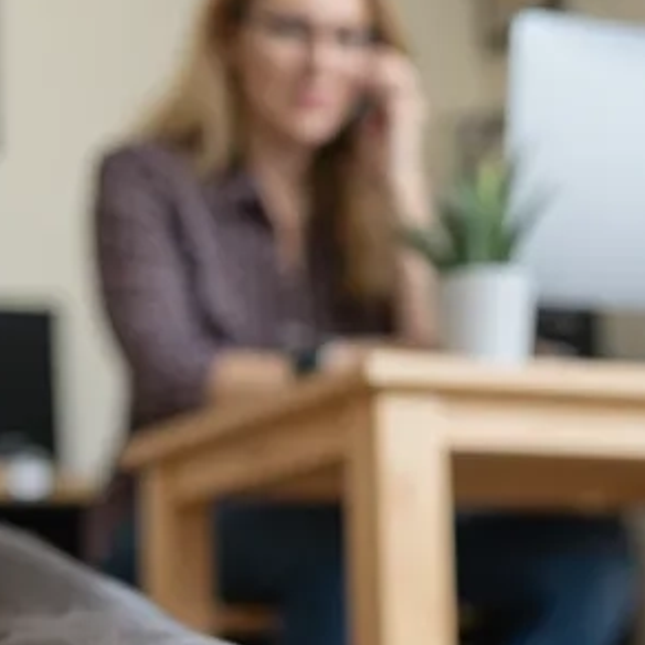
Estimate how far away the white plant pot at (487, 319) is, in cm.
219.7
